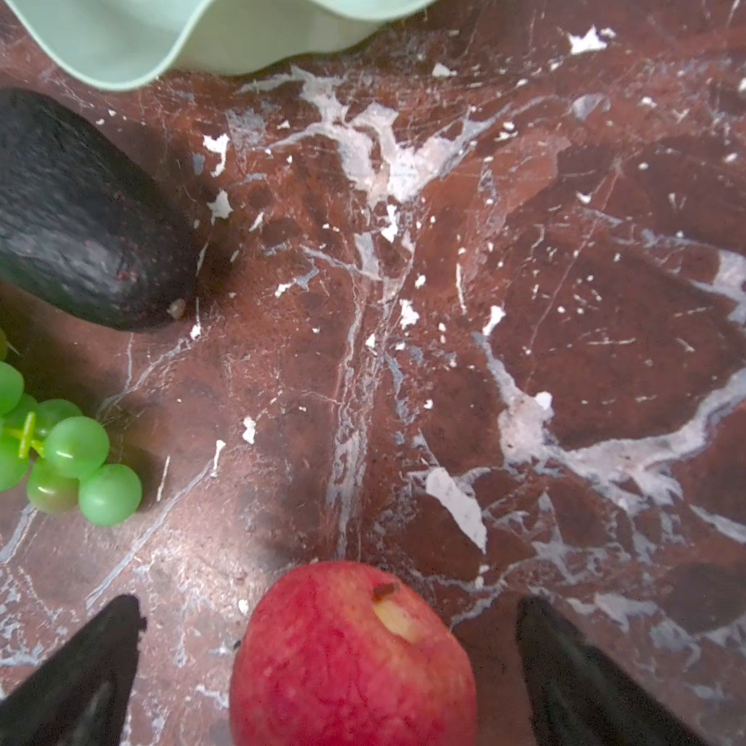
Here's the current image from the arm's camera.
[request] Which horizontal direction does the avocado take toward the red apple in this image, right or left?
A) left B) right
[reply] B)
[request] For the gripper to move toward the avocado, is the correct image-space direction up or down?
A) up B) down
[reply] A)
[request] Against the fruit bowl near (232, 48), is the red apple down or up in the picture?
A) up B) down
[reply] B)
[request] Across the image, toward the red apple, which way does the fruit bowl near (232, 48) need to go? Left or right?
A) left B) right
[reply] B)
